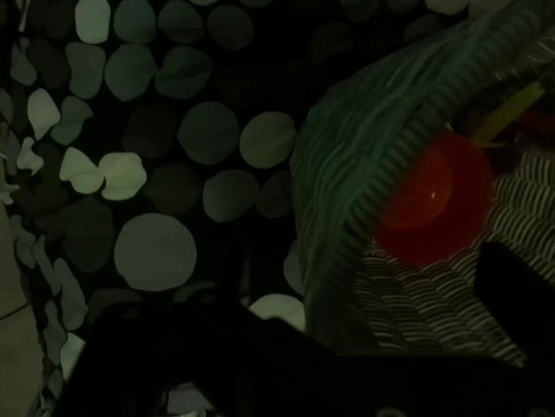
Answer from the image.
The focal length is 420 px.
How far do you reckon the red bowl at 440,215 is from the surface at 202,154? If something is missing from the image, reply absent.
~23.3 cm
distance camera the surface at 399,312
~36.4 cm
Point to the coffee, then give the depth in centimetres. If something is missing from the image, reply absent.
absent
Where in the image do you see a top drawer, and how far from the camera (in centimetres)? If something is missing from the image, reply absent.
absent
